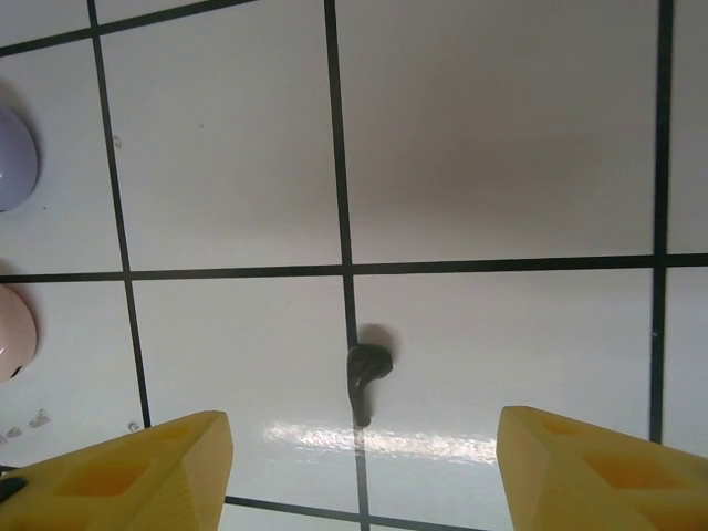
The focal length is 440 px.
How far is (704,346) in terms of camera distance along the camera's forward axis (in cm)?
13.2

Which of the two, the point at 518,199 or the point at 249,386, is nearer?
the point at 518,199

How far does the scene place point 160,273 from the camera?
18.3 centimetres

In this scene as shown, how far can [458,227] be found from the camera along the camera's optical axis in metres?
0.147

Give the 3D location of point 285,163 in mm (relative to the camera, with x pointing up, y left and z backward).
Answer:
(39, 25, -161)

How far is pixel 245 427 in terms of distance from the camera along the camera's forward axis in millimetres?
182

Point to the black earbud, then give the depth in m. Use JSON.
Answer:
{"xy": [365, 368], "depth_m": 0.157}

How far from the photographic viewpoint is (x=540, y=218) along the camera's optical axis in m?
0.140

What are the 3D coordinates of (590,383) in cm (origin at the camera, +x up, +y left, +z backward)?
(-3.7, -7.8, -14.3)

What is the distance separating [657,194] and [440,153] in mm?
66

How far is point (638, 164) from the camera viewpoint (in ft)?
0.427

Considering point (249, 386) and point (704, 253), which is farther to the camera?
point (249, 386)

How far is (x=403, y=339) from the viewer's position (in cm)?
15.8

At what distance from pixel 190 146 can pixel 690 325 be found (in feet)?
0.602

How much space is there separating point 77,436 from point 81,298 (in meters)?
0.070

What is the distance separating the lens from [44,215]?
19.5cm

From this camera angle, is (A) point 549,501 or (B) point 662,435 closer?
(A) point 549,501

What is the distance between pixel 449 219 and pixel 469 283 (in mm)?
23
